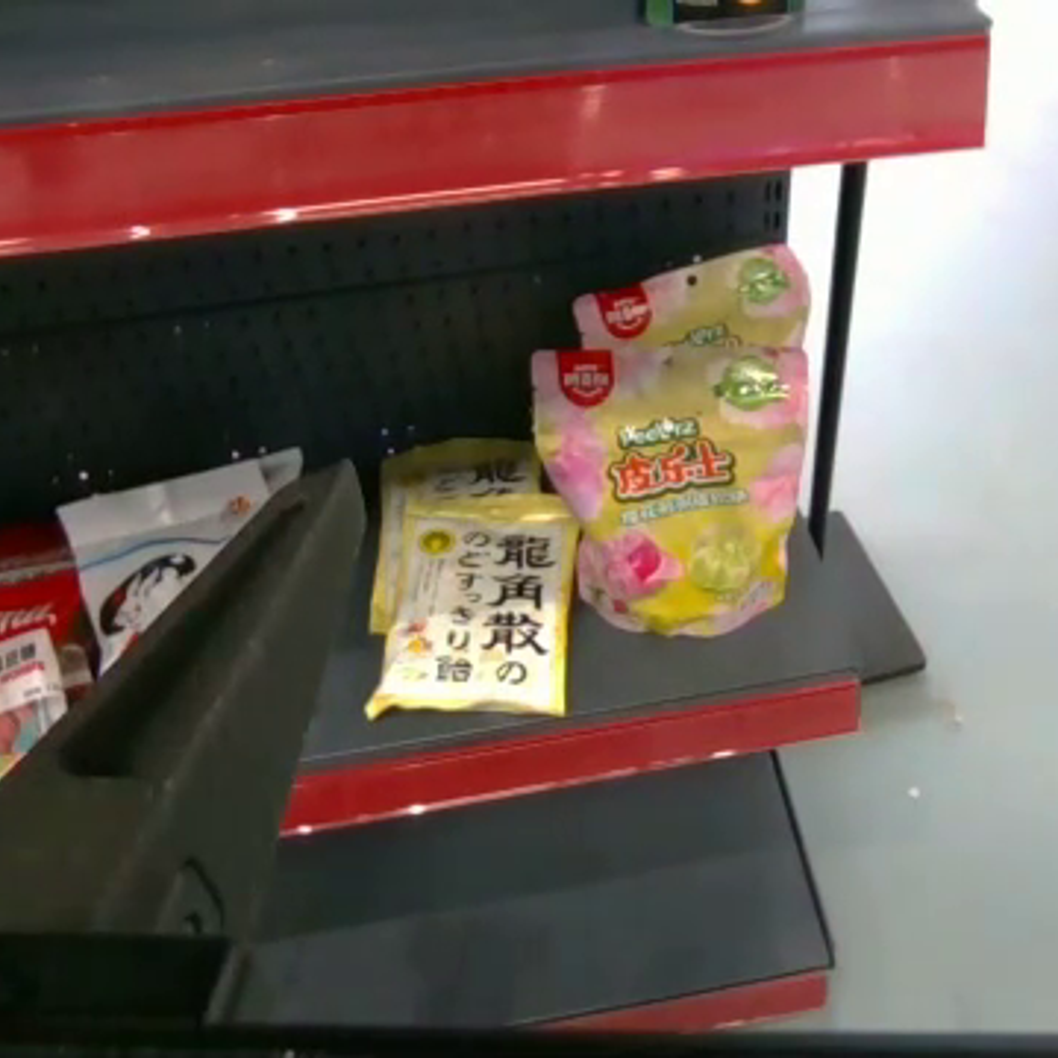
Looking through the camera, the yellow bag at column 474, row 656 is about 25.7 inches away.
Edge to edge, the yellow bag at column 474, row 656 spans 4.8 inches.
